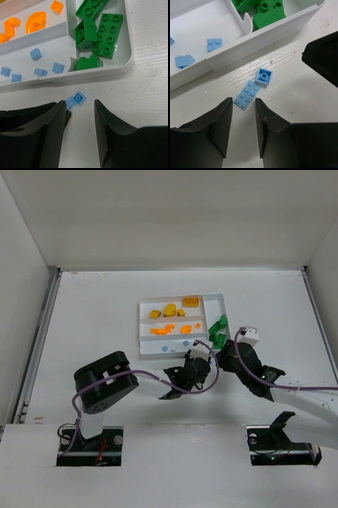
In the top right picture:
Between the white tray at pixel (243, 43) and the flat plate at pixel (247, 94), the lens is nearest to the white tray.
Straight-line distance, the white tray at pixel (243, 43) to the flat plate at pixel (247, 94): 0.06 metres.
